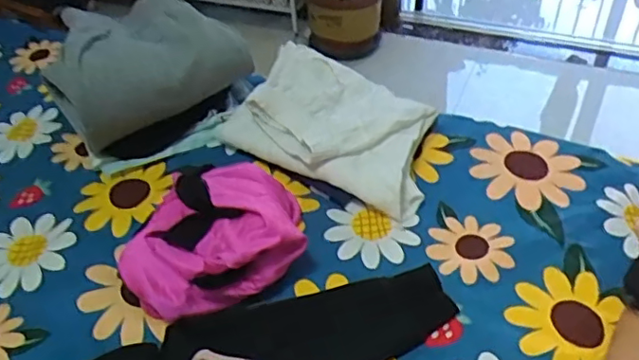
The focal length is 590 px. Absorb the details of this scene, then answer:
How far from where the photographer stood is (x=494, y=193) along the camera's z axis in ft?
2.713

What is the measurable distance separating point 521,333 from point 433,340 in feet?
0.326

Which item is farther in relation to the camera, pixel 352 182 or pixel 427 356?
pixel 352 182

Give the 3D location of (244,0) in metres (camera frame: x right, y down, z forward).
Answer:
(-0.304, -0.724, 2.370)

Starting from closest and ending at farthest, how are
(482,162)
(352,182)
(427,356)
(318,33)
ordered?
(427,356) → (352,182) → (482,162) → (318,33)

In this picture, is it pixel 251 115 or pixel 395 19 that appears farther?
pixel 395 19

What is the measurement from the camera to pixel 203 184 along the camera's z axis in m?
0.781

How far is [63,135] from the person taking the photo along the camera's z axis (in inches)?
39.59

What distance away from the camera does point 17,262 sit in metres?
0.785

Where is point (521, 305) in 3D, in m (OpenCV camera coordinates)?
(0.236, 0.147, 0.686)

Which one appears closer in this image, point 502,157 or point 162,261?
point 162,261

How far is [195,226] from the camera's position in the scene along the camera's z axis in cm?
71.2

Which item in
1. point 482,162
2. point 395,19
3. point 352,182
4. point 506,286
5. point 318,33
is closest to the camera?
point 506,286

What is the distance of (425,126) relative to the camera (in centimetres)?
88.7

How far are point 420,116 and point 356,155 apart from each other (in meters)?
0.128

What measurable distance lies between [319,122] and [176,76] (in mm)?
219

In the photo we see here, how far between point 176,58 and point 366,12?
4.676 feet

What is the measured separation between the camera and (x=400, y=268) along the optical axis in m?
0.723

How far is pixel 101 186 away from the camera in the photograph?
0.892 meters

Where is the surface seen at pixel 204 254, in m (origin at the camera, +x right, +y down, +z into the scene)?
(-0.134, 0.087, 0.687)

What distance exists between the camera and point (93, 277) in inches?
29.52

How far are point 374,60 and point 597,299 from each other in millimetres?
1824

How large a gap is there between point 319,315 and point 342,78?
0.407 meters
